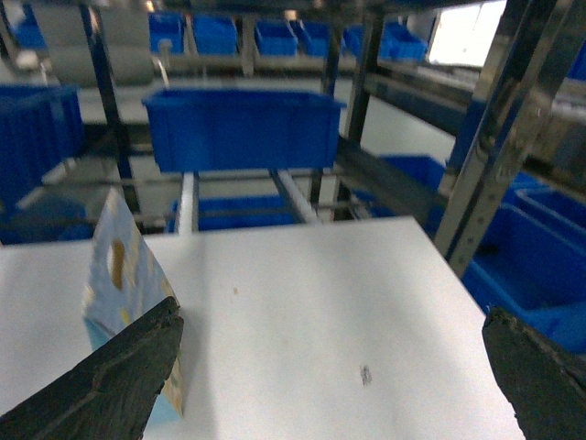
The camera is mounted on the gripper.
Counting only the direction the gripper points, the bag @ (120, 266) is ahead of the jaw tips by 12.7 centimeters.
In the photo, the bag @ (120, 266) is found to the left of the gripper.
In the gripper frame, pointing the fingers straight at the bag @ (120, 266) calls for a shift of 13.5 centimeters to the left and 7.9 centimeters down.
